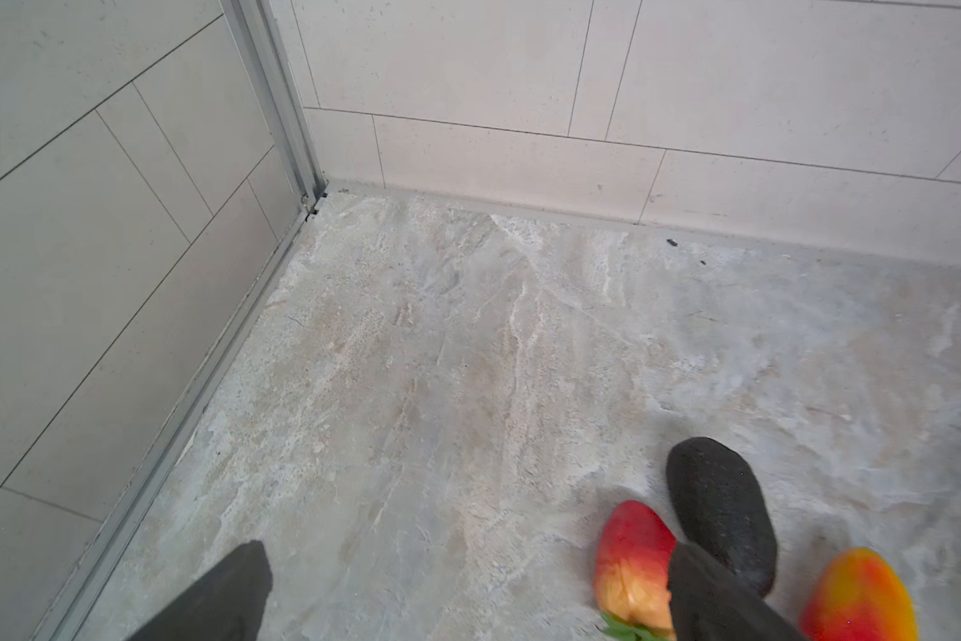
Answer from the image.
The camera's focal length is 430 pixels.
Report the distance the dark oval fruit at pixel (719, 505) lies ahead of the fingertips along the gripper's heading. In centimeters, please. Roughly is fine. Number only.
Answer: 12
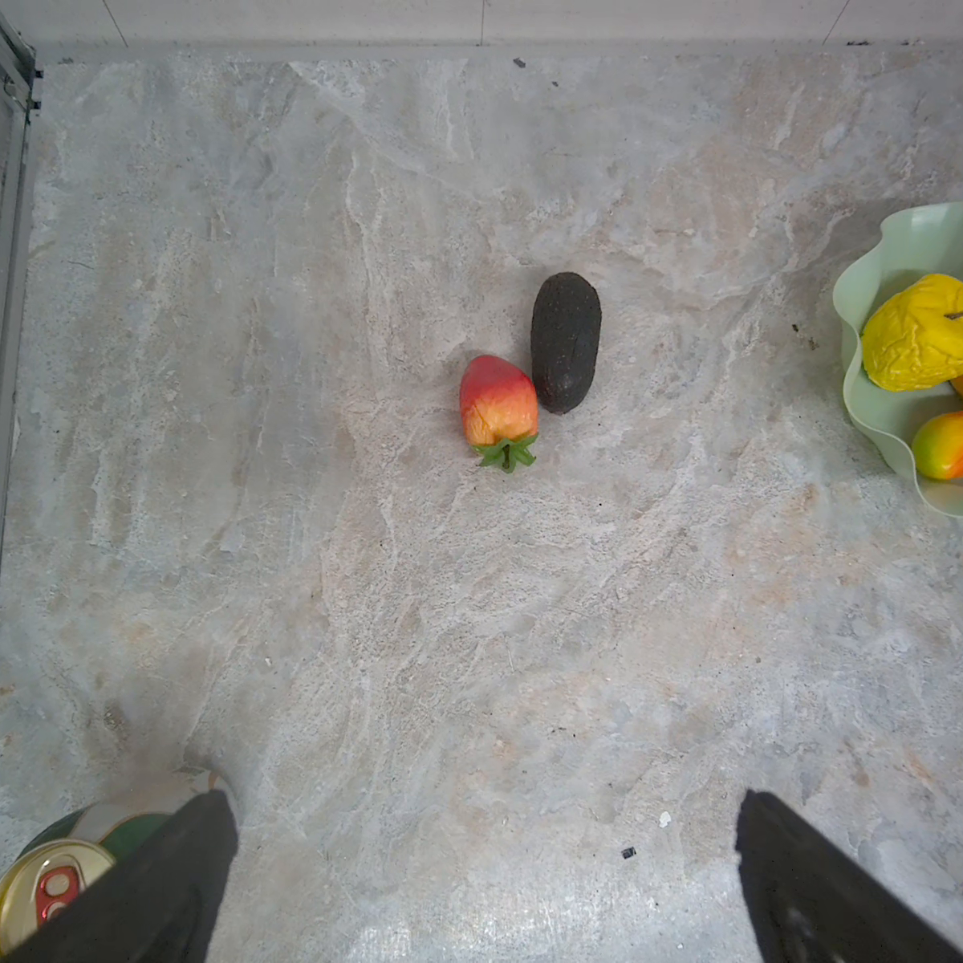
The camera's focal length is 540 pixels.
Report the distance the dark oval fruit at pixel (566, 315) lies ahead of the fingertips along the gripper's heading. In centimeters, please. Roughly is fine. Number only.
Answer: 32
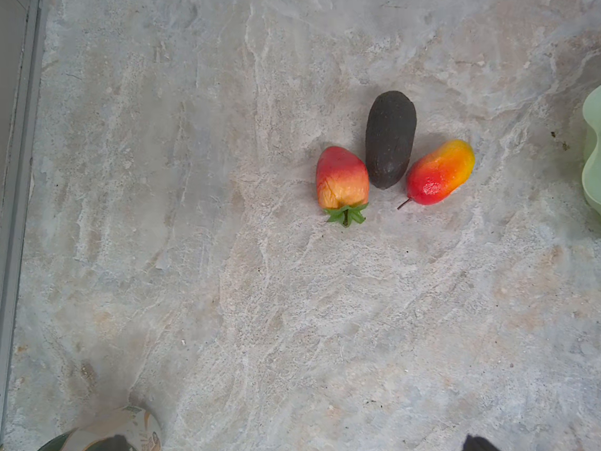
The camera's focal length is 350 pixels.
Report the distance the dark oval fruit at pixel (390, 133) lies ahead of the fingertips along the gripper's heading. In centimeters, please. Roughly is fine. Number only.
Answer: 30
